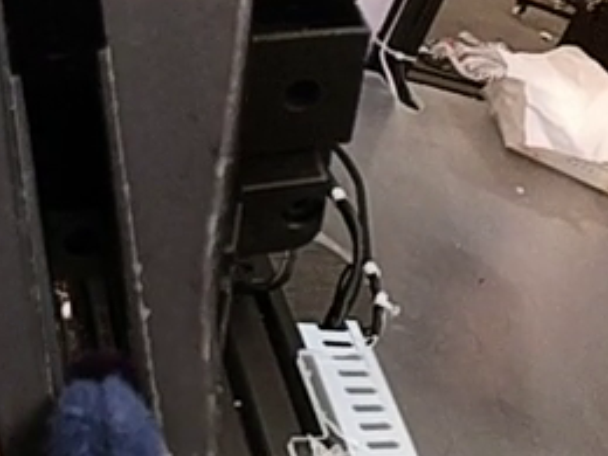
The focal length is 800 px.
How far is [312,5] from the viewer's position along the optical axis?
0.134 metres

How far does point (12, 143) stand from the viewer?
8.7 centimetres

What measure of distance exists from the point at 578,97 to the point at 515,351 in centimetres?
31.5

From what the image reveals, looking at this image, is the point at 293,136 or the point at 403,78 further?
the point at 403,78

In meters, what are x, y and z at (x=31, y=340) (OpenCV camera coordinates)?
(-0.028, 0.012, 0.080)

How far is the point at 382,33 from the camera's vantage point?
0.719 m

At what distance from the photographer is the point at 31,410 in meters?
0.077

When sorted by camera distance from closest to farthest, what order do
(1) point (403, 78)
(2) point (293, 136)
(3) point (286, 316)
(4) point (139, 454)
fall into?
(4) point (139, 454) < (2) point (293, 136) < (3) point (286, 316) < (1) point (403, 78)

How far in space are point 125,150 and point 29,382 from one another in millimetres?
28

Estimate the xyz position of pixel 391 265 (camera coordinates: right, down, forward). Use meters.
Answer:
(0.054, 0.023, 0.494)

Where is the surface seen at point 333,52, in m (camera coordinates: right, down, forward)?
(0.005, -0.029, 0.133)

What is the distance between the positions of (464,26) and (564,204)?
317.3cm

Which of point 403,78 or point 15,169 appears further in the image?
point 403,78

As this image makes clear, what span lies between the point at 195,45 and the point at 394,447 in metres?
0.313

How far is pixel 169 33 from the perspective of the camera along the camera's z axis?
95 mm

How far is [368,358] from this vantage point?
1.374ft

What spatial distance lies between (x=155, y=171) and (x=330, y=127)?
0.061 metres

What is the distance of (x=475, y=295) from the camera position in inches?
20.07

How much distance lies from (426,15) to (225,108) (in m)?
0.652

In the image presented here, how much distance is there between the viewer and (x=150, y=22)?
9.5 centimetres

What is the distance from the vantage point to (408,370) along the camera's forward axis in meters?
0.425

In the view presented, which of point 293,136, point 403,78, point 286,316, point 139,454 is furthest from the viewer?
point 403,78
